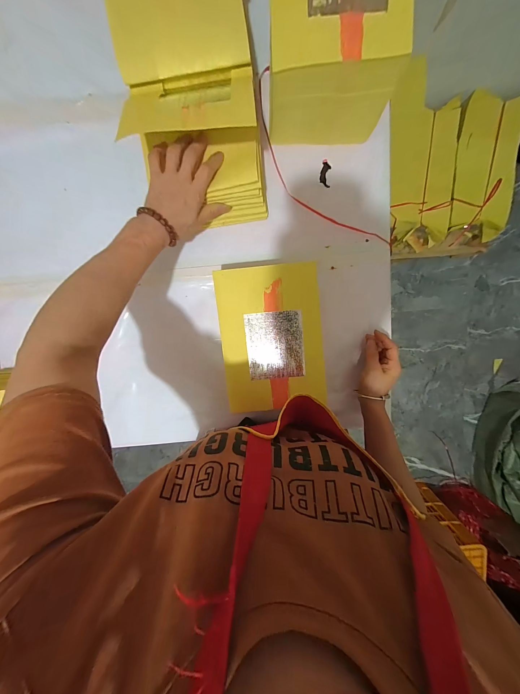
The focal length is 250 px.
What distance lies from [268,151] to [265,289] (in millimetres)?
234

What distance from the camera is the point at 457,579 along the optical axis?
0.569ft

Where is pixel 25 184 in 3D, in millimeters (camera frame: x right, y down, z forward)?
(-451, -312, 472)

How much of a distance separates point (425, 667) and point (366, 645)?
29 millimetres

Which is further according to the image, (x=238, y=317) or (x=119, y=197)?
(x=119, y=197)

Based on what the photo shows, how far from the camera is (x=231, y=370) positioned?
393mm

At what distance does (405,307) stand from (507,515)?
123.2 cm

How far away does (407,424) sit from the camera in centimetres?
145.4

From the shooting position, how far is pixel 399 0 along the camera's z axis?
0.877ft

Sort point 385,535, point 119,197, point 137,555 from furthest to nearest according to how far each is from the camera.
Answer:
1. point 119,197
2. point 385,535
3. point 137,555

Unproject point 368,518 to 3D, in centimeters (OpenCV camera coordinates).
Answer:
(8.5, 13.4, 19.2)

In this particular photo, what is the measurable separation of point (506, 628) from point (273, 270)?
39.4cm

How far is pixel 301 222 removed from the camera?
41.7 centimetres

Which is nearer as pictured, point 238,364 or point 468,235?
point 238,364

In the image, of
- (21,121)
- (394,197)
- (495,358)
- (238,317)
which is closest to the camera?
(238,317)

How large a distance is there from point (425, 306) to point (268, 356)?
1349mm

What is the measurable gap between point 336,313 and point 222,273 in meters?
0.222

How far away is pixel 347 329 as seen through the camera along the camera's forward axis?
45.6 centimetres

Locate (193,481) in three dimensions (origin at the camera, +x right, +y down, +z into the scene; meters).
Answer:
(-0.055, 0.112, 0.204)

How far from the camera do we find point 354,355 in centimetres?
45.7

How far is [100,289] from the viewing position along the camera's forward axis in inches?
10.43

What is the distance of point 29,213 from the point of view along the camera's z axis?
486 mm

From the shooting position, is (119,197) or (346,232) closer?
(346,232)
